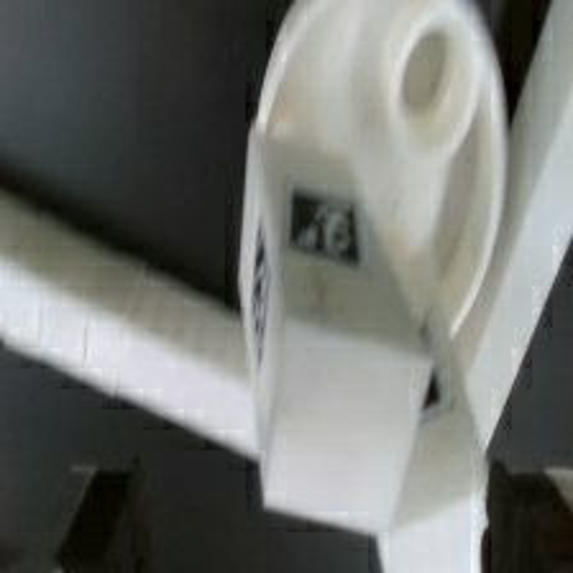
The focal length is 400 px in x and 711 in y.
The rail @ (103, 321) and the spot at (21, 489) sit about 118 millimeters from each other.
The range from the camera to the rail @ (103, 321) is 180 millimeters.
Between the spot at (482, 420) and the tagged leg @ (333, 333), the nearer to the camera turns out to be the tagged leg @ (333, 333).
